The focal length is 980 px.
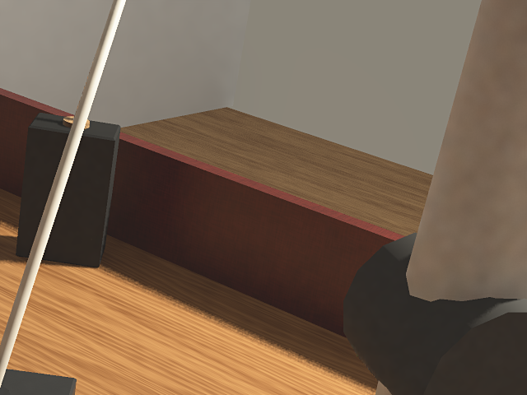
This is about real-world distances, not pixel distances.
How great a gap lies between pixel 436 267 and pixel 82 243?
1.710 ft

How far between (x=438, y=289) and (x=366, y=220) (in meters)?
3.534

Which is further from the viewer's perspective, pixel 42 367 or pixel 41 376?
pixel 42 367

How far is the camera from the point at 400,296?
1.883 ft

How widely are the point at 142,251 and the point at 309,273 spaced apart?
204mm

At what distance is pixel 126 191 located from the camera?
1.062m

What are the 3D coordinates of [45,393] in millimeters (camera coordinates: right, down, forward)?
(-159, 144, 719)

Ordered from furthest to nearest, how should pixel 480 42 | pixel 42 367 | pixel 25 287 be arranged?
pixel 42 367 > pixel 25 287 > pixel 480 42

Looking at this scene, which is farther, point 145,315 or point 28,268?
point 145,315

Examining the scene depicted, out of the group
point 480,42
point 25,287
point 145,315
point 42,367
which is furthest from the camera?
point 145,315

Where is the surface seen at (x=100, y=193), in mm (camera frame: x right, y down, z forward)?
(-162, -4, 975)

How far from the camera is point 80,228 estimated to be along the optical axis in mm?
986

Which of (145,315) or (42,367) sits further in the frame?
(145,315)

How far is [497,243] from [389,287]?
8.0 centimetres

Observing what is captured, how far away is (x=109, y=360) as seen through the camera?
0.835 meters

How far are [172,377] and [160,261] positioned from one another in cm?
23.8

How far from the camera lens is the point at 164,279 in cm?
100.5

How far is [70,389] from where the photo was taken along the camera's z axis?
73.0cm

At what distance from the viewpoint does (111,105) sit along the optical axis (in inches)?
181.50

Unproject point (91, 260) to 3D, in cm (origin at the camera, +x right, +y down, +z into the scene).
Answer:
(-17.4, 6.4, 99.8)

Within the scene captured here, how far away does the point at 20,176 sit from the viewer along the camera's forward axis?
3.748ft

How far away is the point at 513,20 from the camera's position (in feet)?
1.655

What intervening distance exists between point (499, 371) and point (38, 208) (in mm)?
569
